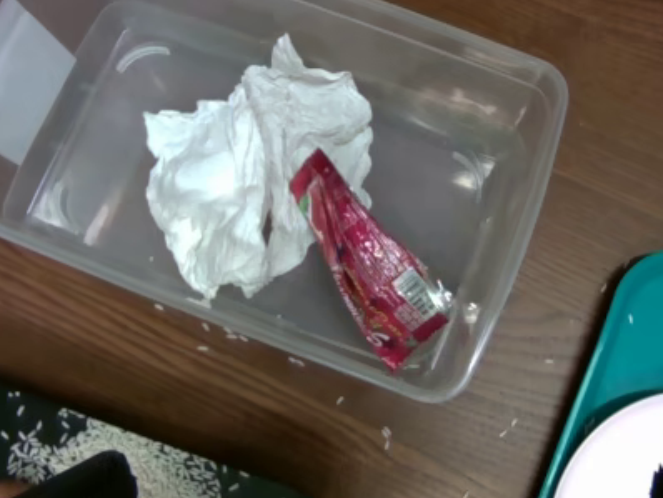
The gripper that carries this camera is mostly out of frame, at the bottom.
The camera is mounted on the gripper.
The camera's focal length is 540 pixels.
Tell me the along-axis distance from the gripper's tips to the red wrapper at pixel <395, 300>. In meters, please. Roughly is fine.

Along the tool axis, the red wrapper at pixel <395, 300> sits beyond the tool tip by 0.24 m.

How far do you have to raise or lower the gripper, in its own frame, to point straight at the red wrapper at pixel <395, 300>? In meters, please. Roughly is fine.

In the gripper frame, the vertical correction needed to align with the red wrapper at pixel <395, 300> is 0.08 m down.

